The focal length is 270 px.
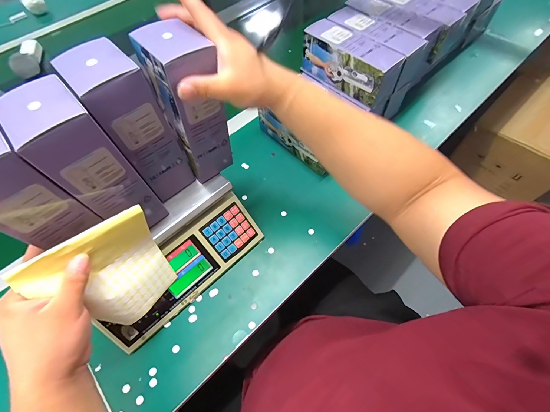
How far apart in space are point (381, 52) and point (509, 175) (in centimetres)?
89.6

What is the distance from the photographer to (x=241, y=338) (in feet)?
1.346

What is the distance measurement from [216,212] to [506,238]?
36.7 cm

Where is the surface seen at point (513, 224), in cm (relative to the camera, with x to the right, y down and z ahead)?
(21.6, 1.7, 24.4)

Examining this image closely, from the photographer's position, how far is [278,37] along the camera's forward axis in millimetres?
1887

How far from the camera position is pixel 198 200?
16.97 inches

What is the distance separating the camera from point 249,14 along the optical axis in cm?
186.9

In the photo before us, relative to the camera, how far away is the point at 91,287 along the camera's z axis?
0.308 metres

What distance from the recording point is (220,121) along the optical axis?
369 millimetres

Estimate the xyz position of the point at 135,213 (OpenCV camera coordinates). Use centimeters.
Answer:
(-17.0, 0.9, 32.7)

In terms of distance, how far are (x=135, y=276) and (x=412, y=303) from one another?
576 mm

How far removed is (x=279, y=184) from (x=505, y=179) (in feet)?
3.341

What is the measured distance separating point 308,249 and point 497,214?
0.918 ft

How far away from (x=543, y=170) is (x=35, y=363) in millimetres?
1349

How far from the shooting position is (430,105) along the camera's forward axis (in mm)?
657

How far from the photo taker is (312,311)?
55.8 centimetres

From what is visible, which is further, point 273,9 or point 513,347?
point 273,9

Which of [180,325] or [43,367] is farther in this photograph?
[180,325]

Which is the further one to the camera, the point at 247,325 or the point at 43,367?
the point at 247,325

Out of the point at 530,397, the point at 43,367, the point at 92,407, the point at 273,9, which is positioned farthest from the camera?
the point at 273,9

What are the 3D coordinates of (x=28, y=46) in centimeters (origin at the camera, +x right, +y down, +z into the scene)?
(-73.8, -47.8, 80.6)

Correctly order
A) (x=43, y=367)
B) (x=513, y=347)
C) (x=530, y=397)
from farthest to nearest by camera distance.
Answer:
(x=43, y=367) → (x=513, y=347) → (x=530, y=397)

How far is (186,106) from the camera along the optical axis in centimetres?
32.2
